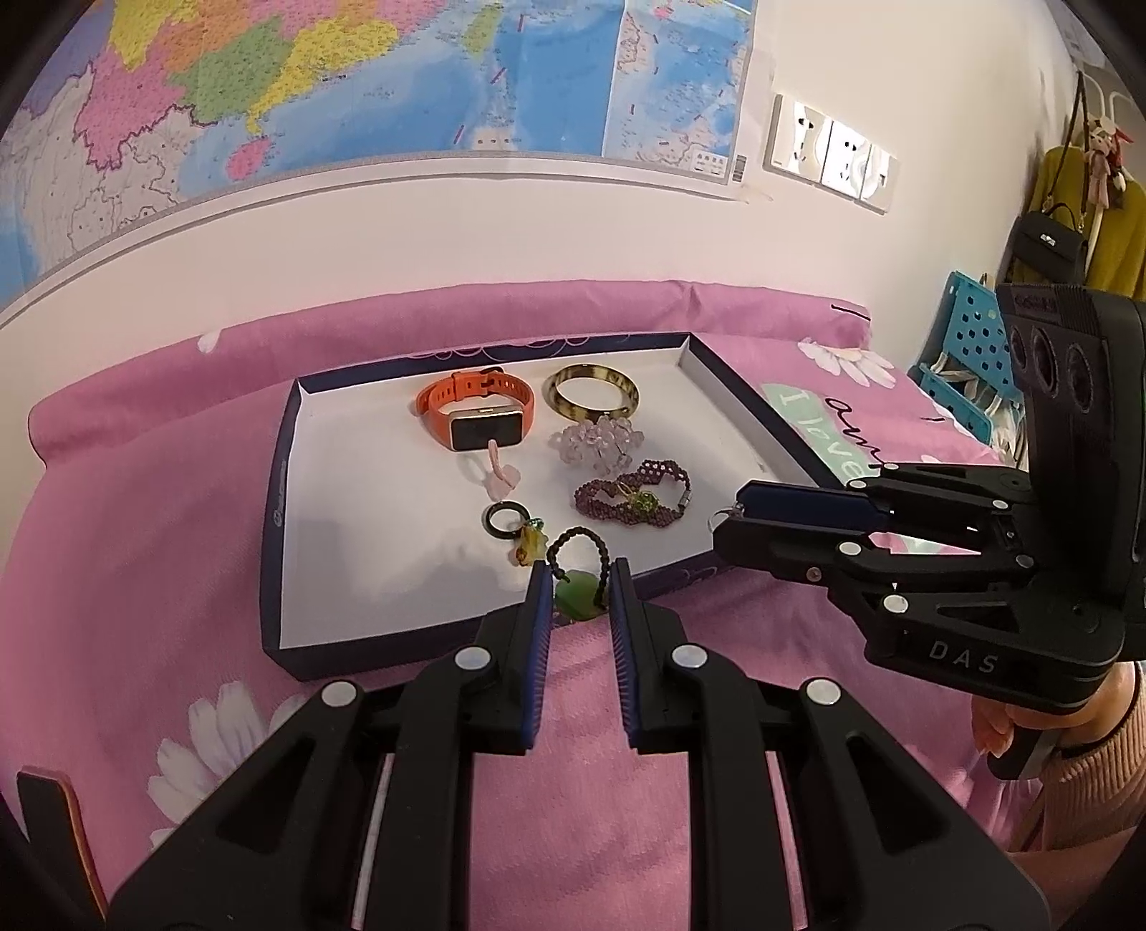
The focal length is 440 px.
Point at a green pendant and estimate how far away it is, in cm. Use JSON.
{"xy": [574, 596], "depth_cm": 11.8}
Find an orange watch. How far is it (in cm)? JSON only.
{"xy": [463, 431], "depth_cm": 24.0}
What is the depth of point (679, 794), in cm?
13.0
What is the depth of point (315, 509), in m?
0.20
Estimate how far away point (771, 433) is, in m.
0.28
